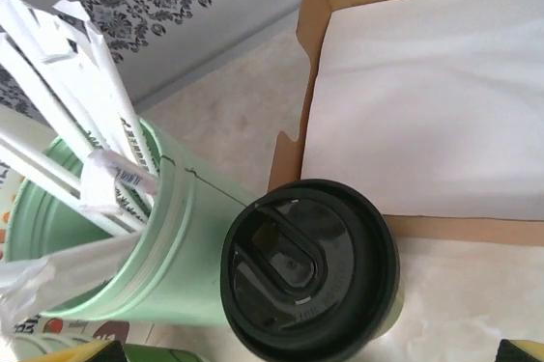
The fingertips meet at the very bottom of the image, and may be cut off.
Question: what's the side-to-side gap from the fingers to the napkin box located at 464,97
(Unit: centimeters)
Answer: 11.1 cm right

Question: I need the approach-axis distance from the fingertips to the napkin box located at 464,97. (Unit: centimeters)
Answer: 21.2 cm

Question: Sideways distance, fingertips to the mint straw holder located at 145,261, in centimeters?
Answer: 7.2 cm left

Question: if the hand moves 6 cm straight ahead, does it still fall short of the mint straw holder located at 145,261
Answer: yes

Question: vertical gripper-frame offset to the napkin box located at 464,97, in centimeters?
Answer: 3.2 cm up

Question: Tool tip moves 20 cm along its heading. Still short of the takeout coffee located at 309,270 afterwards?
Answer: no

